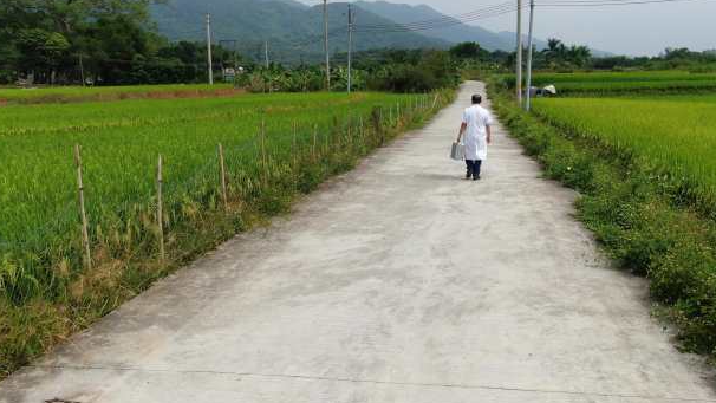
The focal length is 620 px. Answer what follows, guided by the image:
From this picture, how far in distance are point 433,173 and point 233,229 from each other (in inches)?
221

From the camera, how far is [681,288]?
4.78 metres

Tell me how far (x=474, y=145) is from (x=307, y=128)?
4.88 meters

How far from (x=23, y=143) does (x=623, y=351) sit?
11173 mm

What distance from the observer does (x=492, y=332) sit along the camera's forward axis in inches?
170

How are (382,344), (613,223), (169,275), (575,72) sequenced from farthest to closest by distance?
(575,72) > (613,223) > (169,275) > (382,344)

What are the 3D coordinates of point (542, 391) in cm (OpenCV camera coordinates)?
(105, 108, 347)

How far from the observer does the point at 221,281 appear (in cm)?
557

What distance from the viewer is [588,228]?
7.28 m

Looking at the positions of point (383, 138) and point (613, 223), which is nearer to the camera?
point (613, 223)

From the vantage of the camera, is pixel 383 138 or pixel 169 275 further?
pixel 383 138

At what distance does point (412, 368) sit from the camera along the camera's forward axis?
380 cm

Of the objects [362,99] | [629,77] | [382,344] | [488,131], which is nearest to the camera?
[382,344]

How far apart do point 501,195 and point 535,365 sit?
5.93m

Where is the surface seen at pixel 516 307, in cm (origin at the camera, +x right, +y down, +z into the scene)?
(125, 83, 480)

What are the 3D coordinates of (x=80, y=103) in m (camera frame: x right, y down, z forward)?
(-13.58, -4.81, 30.56)

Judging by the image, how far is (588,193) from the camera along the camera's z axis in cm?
917

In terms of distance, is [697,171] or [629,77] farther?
[629,77]

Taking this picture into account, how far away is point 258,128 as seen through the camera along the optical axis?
44.6ft

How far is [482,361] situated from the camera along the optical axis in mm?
3880

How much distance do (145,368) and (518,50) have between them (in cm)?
2922

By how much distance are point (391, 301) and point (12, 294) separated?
2735mm

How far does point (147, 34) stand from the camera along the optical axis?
227 feet
